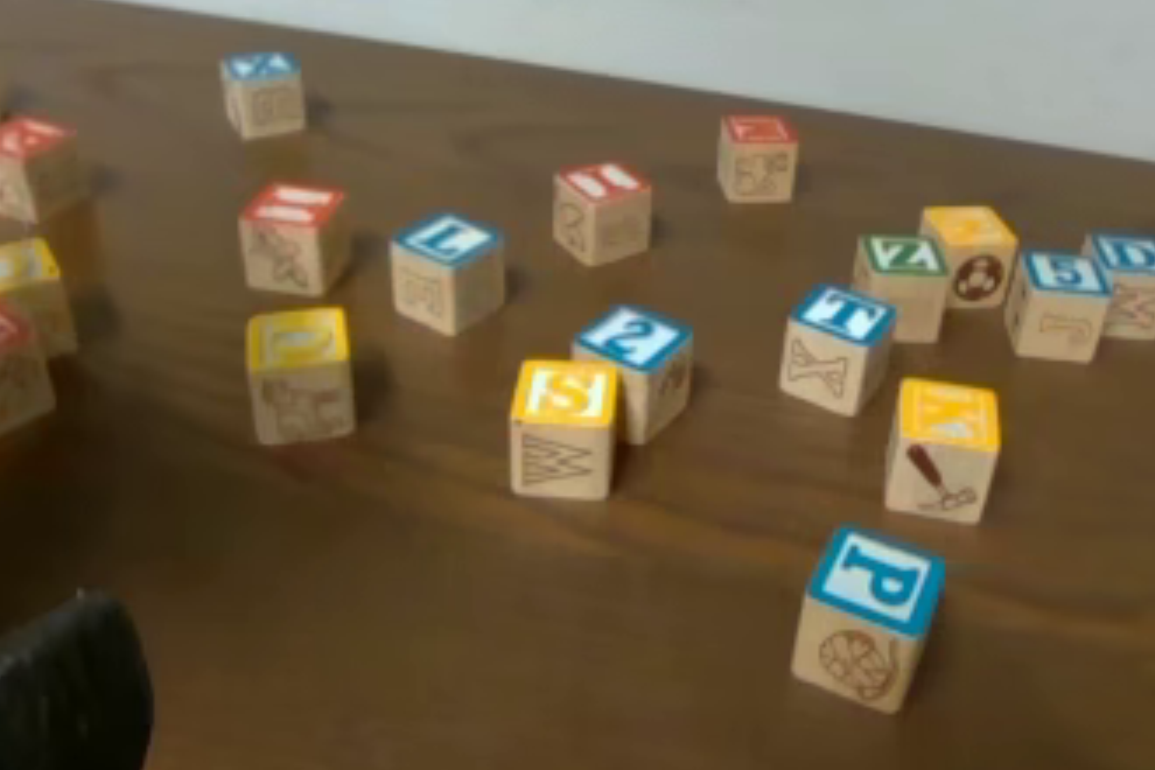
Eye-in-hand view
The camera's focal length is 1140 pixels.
Lengthwise, the yellow-topped cube near 295,341 comes in at around 1.6 inches.
The real width of the yellow-topped cube near 295,341 is roughly 1.1 inches.
